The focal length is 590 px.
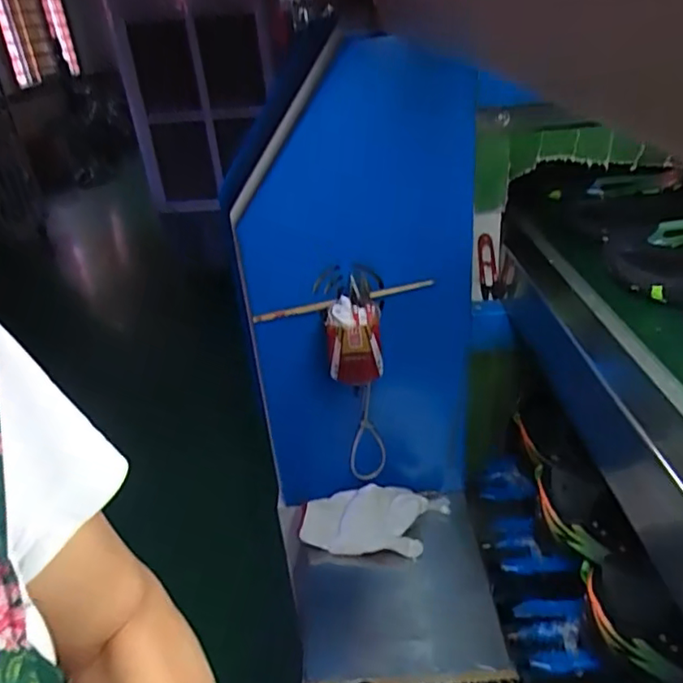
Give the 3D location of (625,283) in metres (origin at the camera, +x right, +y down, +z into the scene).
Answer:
(0.279, -0.057, 0.573)

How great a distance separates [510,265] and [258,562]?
1.933 ft

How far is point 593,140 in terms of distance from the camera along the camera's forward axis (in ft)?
2.19

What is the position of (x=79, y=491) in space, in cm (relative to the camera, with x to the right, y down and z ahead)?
(-12.6, 7.2, 28.7)

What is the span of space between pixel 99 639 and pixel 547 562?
2.103 ft

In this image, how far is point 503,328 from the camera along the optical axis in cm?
75.6

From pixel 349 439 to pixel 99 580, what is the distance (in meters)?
0.53

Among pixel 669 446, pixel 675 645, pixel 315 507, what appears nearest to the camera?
pixel 669 446

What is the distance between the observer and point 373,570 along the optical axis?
78.4cm

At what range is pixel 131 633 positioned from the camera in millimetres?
347

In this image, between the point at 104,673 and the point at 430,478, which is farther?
the point at 430,478

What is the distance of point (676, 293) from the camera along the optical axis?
1.794 feet

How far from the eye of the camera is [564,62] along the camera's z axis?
52.8cm

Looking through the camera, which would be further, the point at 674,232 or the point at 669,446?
the point at 674,232

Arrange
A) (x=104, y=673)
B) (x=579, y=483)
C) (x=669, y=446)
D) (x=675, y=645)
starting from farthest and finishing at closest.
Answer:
(x=579, y=483), (x=675, y=645), (x=669, y=446), (x=104, y=673)

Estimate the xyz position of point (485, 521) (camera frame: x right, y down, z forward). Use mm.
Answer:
(211, 265, 864)

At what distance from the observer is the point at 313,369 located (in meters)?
0.81

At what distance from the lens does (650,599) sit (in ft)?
2.06

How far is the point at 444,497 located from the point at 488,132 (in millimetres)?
509

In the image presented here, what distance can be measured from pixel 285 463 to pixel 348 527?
0.485 feet

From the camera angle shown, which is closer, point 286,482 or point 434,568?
point 434,568

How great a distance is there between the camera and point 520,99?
2.062 ft

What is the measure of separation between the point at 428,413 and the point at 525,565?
0.25 meters
